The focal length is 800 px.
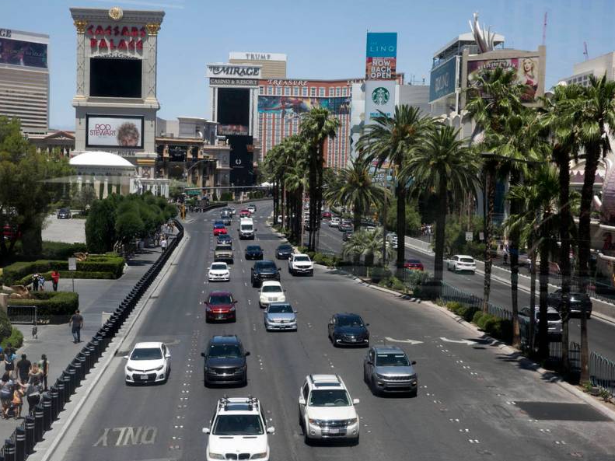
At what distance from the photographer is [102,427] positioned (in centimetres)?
2268

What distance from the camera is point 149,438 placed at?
2150 cm

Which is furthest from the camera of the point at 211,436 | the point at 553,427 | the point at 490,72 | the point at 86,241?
the point at 86,241

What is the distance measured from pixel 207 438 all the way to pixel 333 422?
140 inches

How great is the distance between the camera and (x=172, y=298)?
50300 millimetres

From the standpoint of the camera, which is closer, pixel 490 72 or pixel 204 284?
pixel 490 72

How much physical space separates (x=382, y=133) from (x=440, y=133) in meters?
6.43

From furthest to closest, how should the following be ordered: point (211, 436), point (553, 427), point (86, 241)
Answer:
point (86, 241)
point (553, 427)
point (211, 436)

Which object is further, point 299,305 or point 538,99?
point 299,305

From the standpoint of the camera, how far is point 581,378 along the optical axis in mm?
29271

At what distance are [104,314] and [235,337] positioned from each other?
15.9 meters

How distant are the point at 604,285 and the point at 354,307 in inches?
737

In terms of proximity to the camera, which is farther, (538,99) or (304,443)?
(538,99)

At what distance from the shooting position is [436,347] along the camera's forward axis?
3571 cm

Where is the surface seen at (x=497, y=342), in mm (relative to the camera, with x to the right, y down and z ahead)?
(8839, 5219, 37561)

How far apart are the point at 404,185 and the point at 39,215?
97.0 feet

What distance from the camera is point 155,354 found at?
28.9m

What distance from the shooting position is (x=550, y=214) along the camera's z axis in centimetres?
3427

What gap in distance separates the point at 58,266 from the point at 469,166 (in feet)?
98.9

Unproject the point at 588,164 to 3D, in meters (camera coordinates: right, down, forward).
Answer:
(10.52, -2.47, 30.21)

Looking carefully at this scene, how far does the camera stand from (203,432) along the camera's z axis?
20284 millimetres

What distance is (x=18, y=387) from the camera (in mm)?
24194

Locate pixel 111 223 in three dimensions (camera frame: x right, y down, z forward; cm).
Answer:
(-1695, -60, 6895)
